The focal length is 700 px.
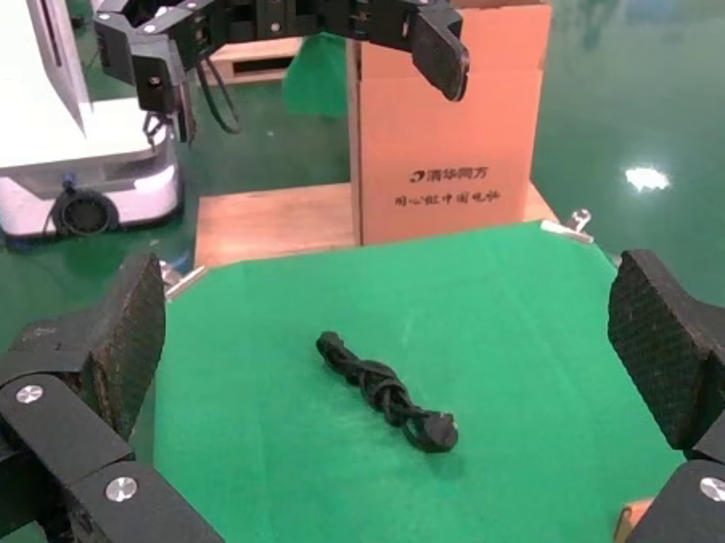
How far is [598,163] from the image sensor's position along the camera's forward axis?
2356mm

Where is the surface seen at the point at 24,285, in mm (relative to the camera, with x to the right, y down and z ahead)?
(-1019, 40, 2089)

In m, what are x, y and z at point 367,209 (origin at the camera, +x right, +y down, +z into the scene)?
(0.010, -0.146, 1.640)

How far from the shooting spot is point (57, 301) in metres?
2.018

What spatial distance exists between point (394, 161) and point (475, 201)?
228 mm

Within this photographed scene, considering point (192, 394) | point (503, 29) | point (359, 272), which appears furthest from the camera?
point (503, 29)

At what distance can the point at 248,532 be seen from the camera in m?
0.615

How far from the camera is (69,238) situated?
228.6cm

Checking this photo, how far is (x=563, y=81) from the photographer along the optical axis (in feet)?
9.477

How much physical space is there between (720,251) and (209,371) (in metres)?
1.684

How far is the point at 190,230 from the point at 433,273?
1.481 m

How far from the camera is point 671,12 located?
138.21 inches

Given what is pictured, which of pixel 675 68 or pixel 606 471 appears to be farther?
pixel 675 68

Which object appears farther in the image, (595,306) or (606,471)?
(595,306)

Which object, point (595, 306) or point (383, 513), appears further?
point (595, 306)

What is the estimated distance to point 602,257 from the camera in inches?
36.43

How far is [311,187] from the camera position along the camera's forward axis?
2.377 m

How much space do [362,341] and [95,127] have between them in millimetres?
1746

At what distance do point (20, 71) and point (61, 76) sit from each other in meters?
0.117

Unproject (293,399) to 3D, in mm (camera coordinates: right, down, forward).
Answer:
(-73, 134, 743)

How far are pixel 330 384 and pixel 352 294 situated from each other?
0.156 metres

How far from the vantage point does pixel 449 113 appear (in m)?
1.517

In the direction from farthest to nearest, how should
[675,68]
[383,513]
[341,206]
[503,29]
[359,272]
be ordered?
[675,68] → [341,206] → [503,29] → [359,272] → [383,513]
